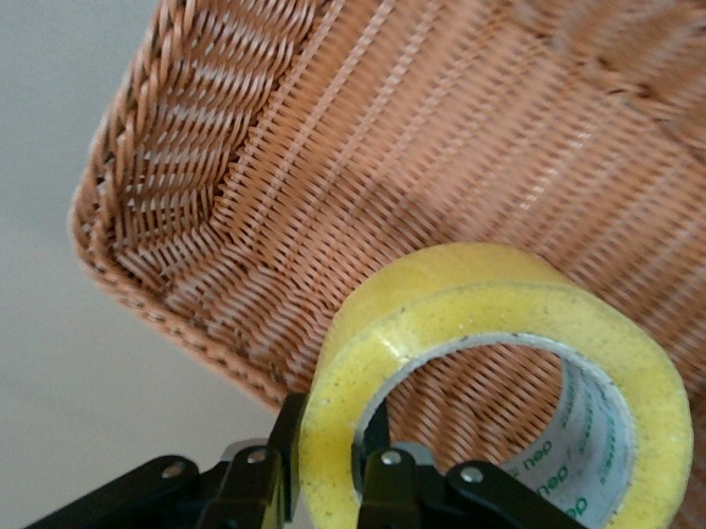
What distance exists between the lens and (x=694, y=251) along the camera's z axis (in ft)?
0.706

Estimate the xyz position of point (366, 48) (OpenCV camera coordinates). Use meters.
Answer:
(0.006, -0.102, 0.220)

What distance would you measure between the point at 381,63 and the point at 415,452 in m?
0.173

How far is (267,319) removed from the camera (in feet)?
0.767

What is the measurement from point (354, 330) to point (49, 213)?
0.237m

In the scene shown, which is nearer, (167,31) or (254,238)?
(167,31)

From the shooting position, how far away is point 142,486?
10.7cm

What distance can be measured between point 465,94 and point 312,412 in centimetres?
15.9

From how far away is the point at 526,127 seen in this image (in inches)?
8.50

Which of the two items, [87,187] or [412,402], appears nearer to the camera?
[87,187]

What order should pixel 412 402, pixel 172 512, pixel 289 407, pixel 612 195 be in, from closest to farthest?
pixel 172 512, pixel 289 407, pixel 612 195, pixel 412 402

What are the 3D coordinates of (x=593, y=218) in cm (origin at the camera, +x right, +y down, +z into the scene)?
(11.4, -2.2, 22.0)

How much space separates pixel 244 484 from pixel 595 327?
0.322 ft

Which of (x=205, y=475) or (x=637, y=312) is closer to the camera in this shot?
(x=205, y=475)

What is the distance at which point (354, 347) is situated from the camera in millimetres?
133

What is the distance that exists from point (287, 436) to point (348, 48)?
176mm

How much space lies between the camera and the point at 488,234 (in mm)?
229

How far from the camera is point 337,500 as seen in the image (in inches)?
5.60

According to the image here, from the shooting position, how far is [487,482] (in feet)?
0.349

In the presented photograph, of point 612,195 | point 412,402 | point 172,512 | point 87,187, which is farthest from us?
point 412,402

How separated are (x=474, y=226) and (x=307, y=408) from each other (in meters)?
0.132

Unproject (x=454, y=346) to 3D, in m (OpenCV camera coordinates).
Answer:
(0.028, 0.023, 0.129)

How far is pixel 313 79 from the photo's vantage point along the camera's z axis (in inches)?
8.99
